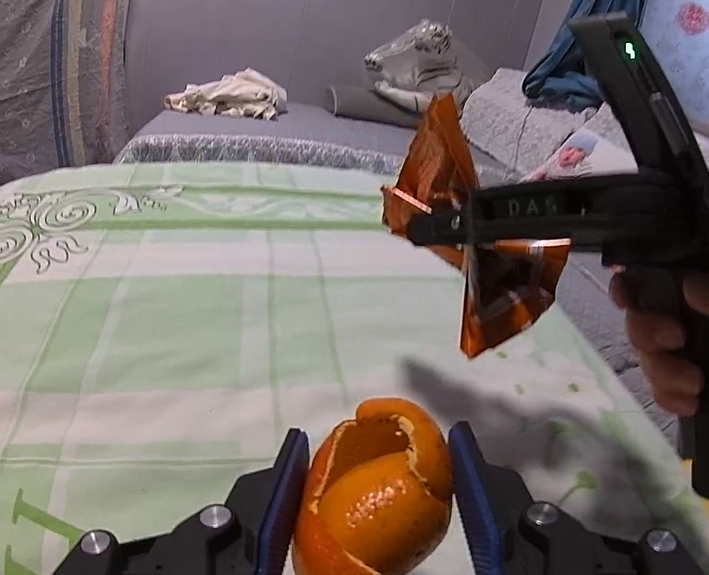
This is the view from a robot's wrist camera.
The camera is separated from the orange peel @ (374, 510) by 8.8 cm.
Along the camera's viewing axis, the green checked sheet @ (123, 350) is 24.6 cm out.
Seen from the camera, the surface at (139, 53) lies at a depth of 167.5 cm.
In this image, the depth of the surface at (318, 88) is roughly 204.2 cm.
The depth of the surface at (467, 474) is 9.0 cm.
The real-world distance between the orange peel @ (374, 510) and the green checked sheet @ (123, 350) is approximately 22.6 cm.
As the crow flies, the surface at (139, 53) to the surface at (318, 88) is 99.3 cm.
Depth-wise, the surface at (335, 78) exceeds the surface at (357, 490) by 194.1 cm.
